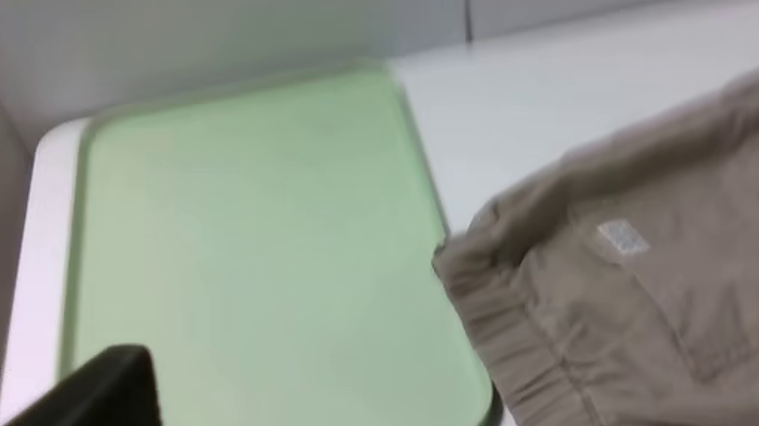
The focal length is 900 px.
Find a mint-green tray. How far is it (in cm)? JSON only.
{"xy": [258, 228], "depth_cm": 64.2}
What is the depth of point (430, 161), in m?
0.69
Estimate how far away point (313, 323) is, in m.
0.58
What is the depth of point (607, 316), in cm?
52.2
